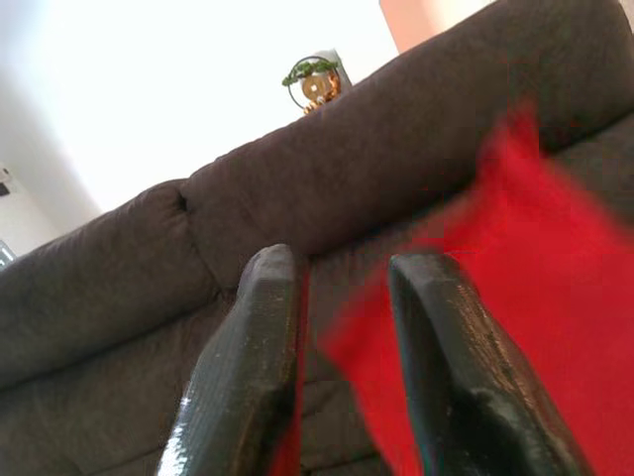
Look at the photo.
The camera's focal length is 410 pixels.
1. In terms of distance to the camera, which is greater: the surface at (598, 64) or the surface at (459, 334)?
A: the surface at (598, 64) B: the surface at (459, 334)
A
2. distance camera the surface at (454, 62)
A: 71 centimetres B: 50 centimetres C: 24 centimetres D: 35 centimetres
B
3. Distance of the surface at (369, 92) from the lens?
A: 78 centimetres B: 174 centimetres C: 117 centimetres D: 52 centimetres
D
4. is the surface at (432, 72) further away than 20 centimetres from cam
A: Yes B: No
A
5. depth of the surface at (287, 198)
A: 55 centimetres B: 239 centimetres C: 89 centimetres D: 146 centimetres
A
6. Please tell me the depth of the surface at (277, 171) as seen from the camera.
A: 113 centimetres B: 55 centimetres
B
